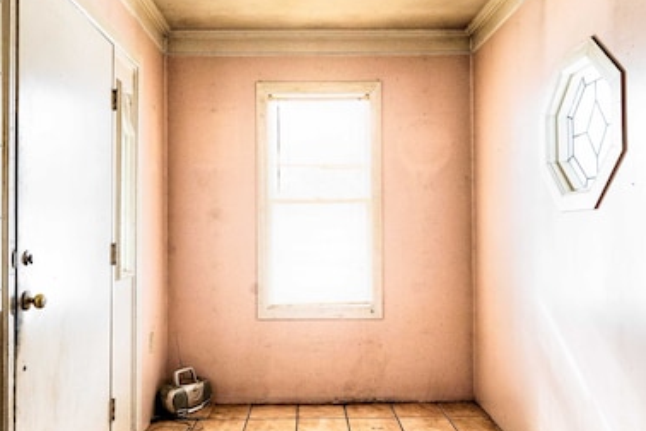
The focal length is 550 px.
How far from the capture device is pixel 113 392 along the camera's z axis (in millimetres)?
2963

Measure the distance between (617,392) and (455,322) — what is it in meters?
1.96

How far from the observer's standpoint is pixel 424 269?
13.6 ft

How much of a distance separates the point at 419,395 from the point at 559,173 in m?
2.08

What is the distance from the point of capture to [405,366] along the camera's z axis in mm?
4111

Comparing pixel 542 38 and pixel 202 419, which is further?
pixel 202 419

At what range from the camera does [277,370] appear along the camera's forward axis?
4.10m

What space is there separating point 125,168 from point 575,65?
98.2 inches

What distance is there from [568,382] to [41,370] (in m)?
2.34

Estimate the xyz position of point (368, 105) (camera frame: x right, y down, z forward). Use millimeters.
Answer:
(350, -841, 4221)

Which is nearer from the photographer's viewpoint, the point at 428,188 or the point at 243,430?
the point at 243,430

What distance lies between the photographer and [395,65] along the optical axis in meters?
4.22

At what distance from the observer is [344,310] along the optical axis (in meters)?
4.13

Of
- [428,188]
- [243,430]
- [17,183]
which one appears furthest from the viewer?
[428,188]

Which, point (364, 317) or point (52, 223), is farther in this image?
point (364, 317)

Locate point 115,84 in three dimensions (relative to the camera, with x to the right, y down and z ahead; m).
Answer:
(-1.13, -0.71, 3.03)

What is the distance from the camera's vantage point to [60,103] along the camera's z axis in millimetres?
2348

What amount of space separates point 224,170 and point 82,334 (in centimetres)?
187

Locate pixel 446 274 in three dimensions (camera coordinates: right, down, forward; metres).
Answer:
(0.95, 0.45, 4.15)

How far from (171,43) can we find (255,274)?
1848 millimetres

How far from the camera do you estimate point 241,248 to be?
4.15 meters

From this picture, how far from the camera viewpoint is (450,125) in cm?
420

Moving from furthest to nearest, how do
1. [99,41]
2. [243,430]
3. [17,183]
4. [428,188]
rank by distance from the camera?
[428,188] → [243,430] → [99,41] → [17,183]
